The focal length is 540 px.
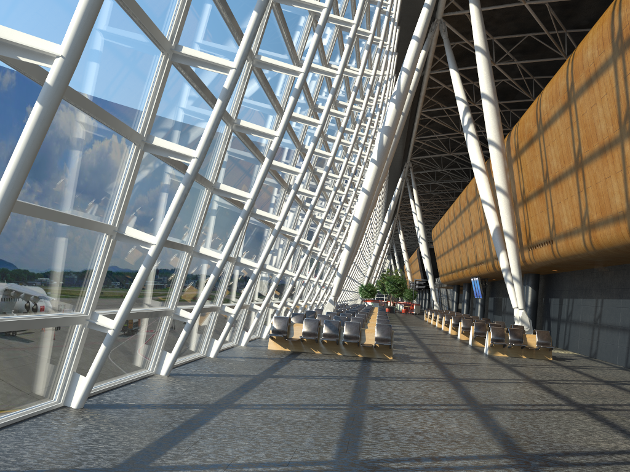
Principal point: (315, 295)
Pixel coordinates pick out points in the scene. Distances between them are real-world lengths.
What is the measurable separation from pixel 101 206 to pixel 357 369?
22.6 ft

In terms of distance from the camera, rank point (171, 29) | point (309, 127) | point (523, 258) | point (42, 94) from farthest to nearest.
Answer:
point (523, 258) > point (309, 127) > point (171, 29) > point (42, 94)

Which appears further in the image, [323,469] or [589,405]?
[589,405]

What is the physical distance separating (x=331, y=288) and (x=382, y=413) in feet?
76.2

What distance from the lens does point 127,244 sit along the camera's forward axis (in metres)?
7.02

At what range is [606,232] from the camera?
43.2ft

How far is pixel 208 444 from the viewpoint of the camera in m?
5.40

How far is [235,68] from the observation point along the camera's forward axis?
247 inches

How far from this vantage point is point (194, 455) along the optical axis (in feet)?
16.5

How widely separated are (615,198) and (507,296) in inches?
754

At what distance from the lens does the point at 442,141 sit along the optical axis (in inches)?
2107

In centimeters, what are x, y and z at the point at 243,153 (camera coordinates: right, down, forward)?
(-135, -270, 1033)

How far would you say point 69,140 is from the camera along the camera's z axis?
524cm

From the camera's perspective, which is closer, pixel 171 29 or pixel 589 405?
pixel 171 29

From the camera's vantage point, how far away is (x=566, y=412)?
836 cm

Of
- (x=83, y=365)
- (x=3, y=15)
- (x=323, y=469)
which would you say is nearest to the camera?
(x=3, y=15)

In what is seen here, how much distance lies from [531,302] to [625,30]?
14.8 m

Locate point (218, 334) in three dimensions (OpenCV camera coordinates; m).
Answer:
(-2.27, 0.94, 12.77)

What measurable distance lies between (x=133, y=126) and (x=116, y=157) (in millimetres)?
430

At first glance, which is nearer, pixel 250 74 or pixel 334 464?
pixel 334 464

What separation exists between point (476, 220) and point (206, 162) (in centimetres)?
2221

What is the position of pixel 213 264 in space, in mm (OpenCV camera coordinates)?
(-2008, -597, 10695)

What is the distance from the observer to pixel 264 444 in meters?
5.53
